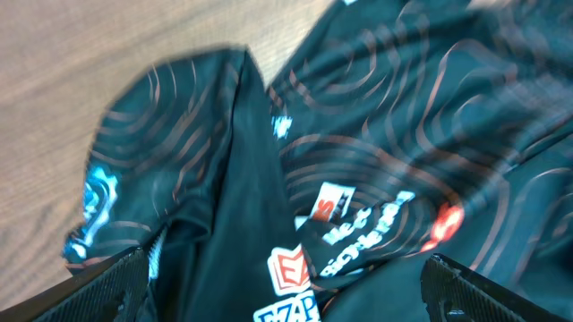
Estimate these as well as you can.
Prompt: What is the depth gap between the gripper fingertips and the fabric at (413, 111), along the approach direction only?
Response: Around 10.4cm.

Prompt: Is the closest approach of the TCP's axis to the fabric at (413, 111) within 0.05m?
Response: Nope.

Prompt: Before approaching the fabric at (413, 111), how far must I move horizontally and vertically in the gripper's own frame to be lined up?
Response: Right by 7.8cm, up by 2.1cm.

